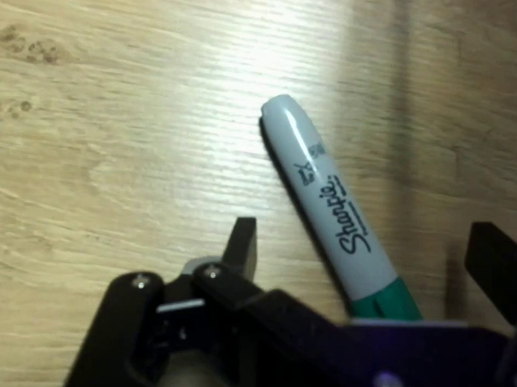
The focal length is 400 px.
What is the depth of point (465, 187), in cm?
18.7
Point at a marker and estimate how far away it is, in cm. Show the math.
Location: (376, 289)
Edges: (311, 226), (356, 203)
Apparent span = √((356 − 311)² + (226 − 203)²) = 51 px
True span ≈ 2.1 cm
Distance from the camera = focal length × true span / apparent span = 400 × 2.1 / 51 = 16.5 cm
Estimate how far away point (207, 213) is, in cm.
16.9
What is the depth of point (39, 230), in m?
0.159
